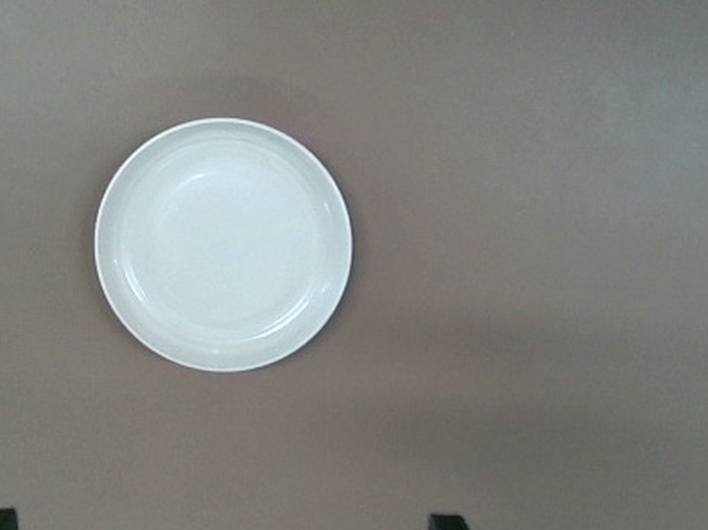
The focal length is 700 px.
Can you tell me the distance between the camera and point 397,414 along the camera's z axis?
0.594 m

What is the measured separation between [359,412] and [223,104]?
10.91 inches

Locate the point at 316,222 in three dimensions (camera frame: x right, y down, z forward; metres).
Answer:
(-0.030, -0.033, 0.548)

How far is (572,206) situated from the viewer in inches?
22.96

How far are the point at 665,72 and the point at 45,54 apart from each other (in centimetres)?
48.3

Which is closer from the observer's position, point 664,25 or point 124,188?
point 124,188

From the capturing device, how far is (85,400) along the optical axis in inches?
22.03

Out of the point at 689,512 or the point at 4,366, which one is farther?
the point at 689,512

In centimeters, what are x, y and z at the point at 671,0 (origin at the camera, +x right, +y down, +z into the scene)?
(24.3, -20.4, 56.6)

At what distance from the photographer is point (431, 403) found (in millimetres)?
596

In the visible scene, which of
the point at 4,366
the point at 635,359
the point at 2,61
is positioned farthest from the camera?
the point at 635,359

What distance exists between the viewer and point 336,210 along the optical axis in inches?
21.19

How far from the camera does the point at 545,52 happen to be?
1.837ft

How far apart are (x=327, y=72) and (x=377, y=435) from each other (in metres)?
0.303

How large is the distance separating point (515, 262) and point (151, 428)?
0.333 m

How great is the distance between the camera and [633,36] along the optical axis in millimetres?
567

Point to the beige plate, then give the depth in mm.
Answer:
(223, 244), 548 mm

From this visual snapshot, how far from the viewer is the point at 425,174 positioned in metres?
0.563
